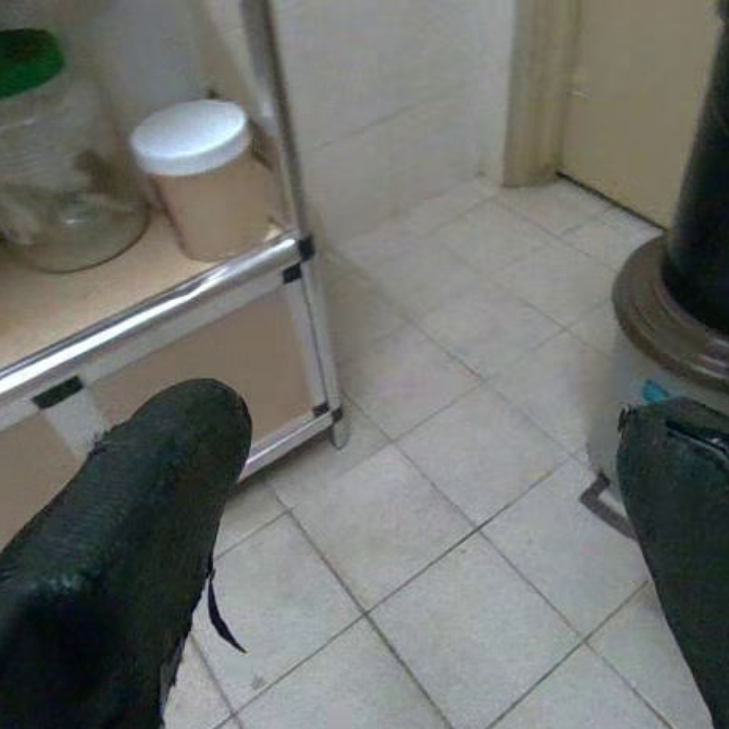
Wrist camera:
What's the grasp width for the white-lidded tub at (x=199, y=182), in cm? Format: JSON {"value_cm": 10.2}
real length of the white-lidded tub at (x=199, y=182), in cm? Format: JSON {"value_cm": 15.6}
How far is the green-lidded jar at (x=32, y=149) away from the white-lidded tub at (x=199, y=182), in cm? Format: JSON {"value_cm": 15.4}
